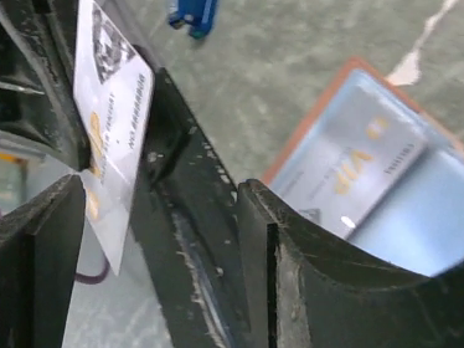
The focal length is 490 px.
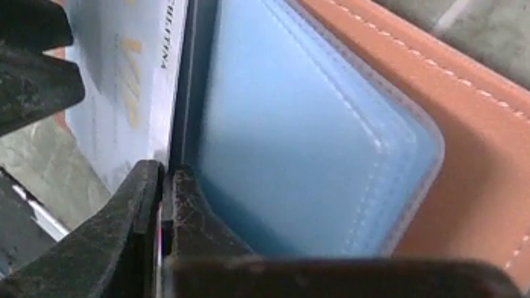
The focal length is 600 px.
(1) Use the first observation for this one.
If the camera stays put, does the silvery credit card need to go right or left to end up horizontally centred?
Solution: left
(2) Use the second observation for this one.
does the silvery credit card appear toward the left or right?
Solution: left
